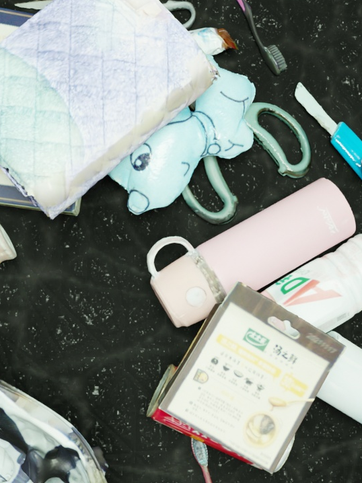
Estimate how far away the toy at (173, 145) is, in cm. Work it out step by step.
Edges: (246, 77), (132, 213)
Real size across the view ≈ 16.9 cm
Apparent size = √((246 - 132)² + (213 - 77)²) = 177 px
Focal length ≈ 620 px
Depth = focal length · real size / apparent size = 620 · 16.9 / 177 = 59.2 cm
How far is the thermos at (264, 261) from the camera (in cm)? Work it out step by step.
Edges: (154, 292), (345, 197)
Real size across the view ≈ 20.6 cm
Apparent size = √((345 - 154)² + (292 - 197)²) = 213 px
Depth = focal length · real size / apparent size = 620 · 20.6 / 213 = 60.0 cm
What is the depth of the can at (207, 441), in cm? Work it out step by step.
Edges: (156, 388), (285, 462)
Real size across the view ≈ 14.0 cm
Apparent size = √((285 - 156)² + (462 - 388)²) = 149 px
Depth = focal length · real size / apparent size = 620 · 14.0 / 149 = 58.3 cm
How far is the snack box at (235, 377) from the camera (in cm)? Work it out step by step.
Edges: (280, 305), (207, 444)
Real size across the view ≈ 13.6 cm
Apparent size = √((280 - 207)² + (444 - 305)²) = 157 px
Depth = focal length · real size / apparent size = 620 · 13.6 / 157 = 53.7 cm
